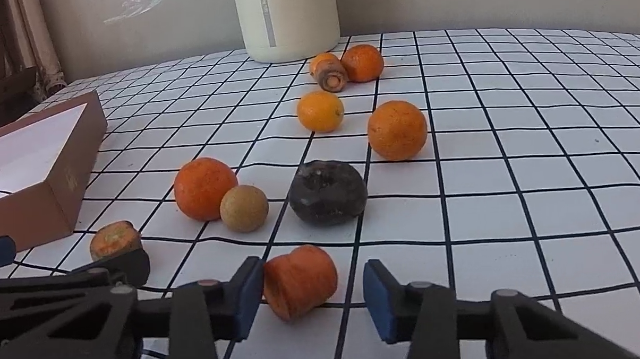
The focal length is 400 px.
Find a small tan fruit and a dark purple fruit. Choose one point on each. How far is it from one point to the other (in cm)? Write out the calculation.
Small tan fruit: at (244, 210), depth ≈ 21.5 cm
Dark purple fruit: at (326, 193), depth ≈ 21.0 cm
Gap across the image ≈ 4.6 cm
Depth gap = 21.5 - 21.0 = 0.5 cm
Total distance = sqrt(gap across the image^2 + depth gap^2) = sqrt(4.6^2 + 0.5^2) = 4.6 cm
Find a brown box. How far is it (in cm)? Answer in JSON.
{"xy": [28, 200], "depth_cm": 22.4}
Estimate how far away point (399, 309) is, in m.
0.094
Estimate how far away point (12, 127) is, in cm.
37.6
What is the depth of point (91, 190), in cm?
30.2
